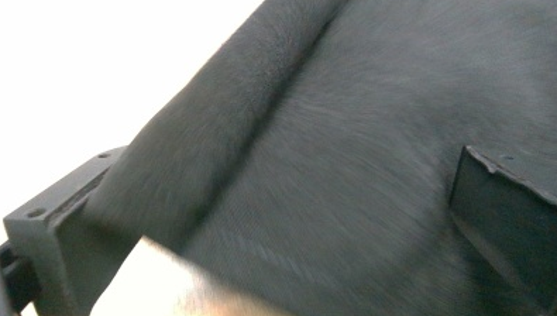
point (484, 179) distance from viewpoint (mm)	80
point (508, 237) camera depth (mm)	73
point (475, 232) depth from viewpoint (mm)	83
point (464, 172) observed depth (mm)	87
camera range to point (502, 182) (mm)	75
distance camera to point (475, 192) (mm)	83
